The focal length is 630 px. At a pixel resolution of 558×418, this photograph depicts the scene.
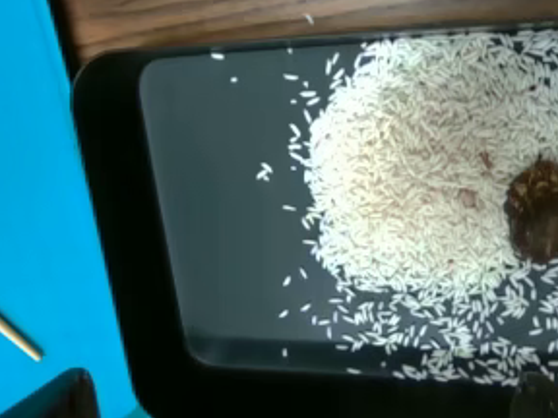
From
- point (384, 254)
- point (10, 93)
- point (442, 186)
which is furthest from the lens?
point (10, 93)

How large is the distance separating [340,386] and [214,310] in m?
0.07

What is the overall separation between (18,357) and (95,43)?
0.647 ft

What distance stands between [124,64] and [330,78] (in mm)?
89

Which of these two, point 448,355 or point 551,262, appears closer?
point 551,262

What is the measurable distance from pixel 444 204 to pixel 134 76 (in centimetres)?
15.0

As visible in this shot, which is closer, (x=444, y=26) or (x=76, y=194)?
(x=444, y=26)

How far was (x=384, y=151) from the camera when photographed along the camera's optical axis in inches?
10.63

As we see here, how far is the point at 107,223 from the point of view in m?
0.29

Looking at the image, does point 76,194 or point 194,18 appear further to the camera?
point 76,194

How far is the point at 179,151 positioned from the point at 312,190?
6.6cm

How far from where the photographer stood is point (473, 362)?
30.1 centimetres

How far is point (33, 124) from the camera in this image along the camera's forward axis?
0.32 meters

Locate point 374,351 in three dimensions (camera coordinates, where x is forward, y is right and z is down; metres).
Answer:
(0.313, 0.048, 0.070)

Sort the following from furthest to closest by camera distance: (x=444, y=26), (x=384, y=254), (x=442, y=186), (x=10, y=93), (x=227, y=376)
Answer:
1. (x=227, y=376)
2. (x=10, y=93)
3. (x=384, y=254)
4. (x=442, y=186)
5. (x=444, y=26)

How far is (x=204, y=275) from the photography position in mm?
322

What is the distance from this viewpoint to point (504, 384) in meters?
0.30

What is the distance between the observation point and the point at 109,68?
265 millimetres

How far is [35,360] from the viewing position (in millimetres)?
374

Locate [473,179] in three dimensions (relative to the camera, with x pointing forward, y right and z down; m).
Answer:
(0.264, 0.083, -0.013)

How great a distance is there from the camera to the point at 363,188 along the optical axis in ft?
0.92

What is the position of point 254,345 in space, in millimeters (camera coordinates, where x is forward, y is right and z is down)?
(331, -12, 70)

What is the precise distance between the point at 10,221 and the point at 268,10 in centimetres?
18.3
